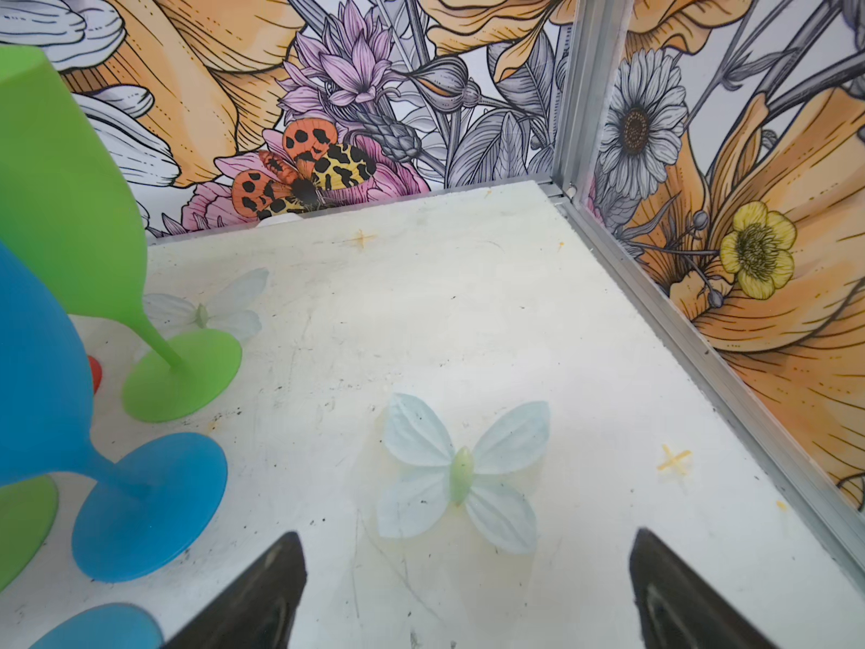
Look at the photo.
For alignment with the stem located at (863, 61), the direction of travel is right.
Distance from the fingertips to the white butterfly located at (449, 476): 116 mm.
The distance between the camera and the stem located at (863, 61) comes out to 194 mm.
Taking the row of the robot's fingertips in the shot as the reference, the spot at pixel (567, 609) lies below it.
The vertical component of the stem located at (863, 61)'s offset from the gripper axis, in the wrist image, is 126 mm up.
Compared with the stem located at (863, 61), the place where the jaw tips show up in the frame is lower.
